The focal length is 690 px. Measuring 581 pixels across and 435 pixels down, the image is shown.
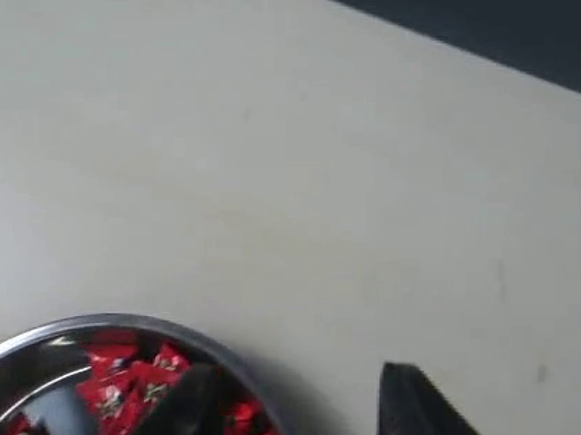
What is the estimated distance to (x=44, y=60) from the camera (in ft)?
1.542

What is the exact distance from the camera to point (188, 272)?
0.420 metres

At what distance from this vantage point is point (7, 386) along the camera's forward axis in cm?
38.8

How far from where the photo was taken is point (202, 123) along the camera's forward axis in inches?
17.71

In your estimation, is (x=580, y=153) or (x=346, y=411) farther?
(x=580, y=153)

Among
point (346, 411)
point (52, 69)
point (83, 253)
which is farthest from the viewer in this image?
point (52, 69)

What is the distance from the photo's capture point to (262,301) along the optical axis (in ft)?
1.352

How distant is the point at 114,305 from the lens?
0.417 meters

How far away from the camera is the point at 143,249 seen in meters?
0.426

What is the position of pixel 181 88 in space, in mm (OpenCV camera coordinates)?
(-72, -85, 458)

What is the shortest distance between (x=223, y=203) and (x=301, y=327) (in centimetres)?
9.3

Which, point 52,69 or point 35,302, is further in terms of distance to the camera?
point 52,69

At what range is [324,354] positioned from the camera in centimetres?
40.0

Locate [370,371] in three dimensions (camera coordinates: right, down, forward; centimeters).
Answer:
(4.6, 8.9, 39.6)

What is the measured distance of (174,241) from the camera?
427mm

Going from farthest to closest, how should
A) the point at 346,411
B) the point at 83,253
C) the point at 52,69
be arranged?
1. the point at 52,69
2. the point at 83,253
3. the point at 346,411

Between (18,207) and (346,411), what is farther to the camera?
(18,207)

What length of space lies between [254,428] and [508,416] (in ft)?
0.467

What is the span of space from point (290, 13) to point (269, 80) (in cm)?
5.2

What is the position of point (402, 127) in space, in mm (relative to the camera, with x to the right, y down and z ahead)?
(72, -57, 442)

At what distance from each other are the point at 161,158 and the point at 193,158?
2.1cm

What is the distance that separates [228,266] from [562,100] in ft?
0.778

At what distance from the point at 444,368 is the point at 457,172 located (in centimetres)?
12.2
